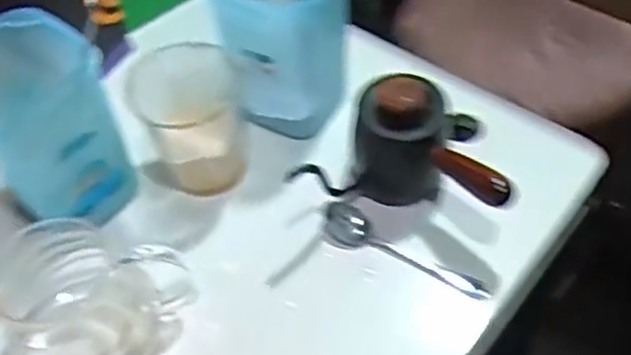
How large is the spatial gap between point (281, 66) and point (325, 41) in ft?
0.15

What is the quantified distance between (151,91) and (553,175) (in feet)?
1.09

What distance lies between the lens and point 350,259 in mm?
548

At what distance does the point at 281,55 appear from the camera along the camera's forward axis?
553mm

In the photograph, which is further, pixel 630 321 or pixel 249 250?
pixel 630 321

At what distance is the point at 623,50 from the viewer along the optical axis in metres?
0.89

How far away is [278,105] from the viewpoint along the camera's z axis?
576 mm

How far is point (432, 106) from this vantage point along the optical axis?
20.69 inches

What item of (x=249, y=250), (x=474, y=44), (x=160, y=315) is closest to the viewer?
(x=160, y=315)

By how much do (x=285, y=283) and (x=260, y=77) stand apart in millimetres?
165

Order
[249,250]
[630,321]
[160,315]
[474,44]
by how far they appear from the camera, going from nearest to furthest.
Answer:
1. [160,315]
2. [249,250]
3. [474,44]
4. [630,321]

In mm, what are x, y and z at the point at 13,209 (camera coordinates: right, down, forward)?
(-257, 28, 597)

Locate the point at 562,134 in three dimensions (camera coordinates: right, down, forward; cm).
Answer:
(21.5, -3.7, 60.1)

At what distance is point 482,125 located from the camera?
617 millimetres

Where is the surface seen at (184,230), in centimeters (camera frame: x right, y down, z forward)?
(-10.8, 4.4, 57.5)

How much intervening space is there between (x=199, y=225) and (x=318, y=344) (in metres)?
0.14

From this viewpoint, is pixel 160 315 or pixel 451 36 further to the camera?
pixel 451 36

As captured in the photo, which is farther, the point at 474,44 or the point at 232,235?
the point at 474,44

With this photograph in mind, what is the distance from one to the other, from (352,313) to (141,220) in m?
0.19

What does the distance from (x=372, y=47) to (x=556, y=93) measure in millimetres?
385

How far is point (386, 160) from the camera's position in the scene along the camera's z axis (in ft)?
1.74

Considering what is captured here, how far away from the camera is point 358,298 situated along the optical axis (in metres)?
0.55

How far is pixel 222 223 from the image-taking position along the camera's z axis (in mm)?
581
